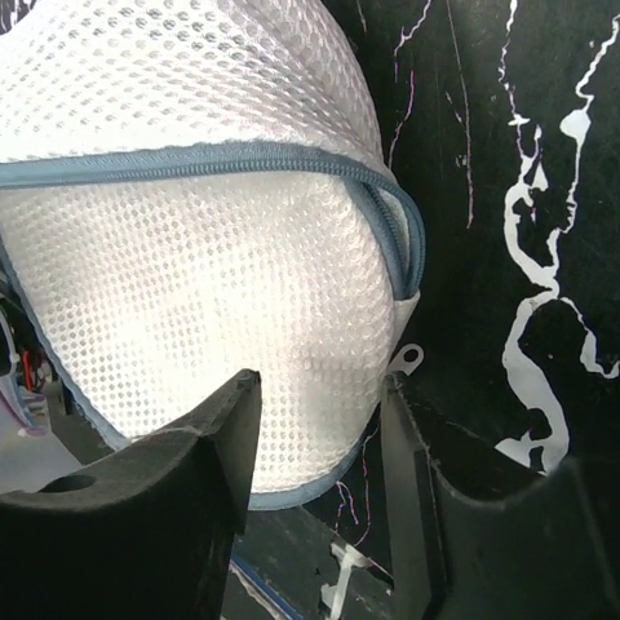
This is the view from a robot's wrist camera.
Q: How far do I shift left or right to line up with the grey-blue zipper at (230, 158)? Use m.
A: 0.017 left
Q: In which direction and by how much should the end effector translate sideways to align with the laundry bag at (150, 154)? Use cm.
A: 3.5 left
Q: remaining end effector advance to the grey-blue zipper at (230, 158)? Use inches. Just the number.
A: 0.9
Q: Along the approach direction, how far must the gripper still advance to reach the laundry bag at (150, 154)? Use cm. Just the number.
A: 2.3
